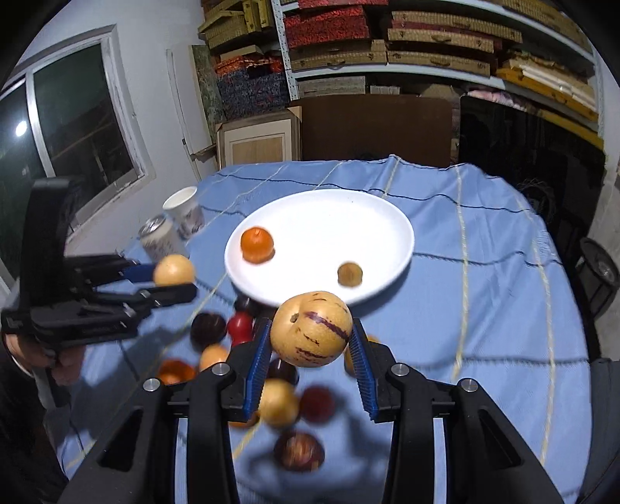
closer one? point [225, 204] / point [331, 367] point [331, 367]
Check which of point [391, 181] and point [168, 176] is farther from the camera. point [168, 176]
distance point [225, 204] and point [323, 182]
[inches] 9.0
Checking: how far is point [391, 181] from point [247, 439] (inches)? 19.8
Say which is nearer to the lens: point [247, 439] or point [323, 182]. point [247, 439]
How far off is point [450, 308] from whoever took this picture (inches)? 9.3
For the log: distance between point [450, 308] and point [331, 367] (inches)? 5.8
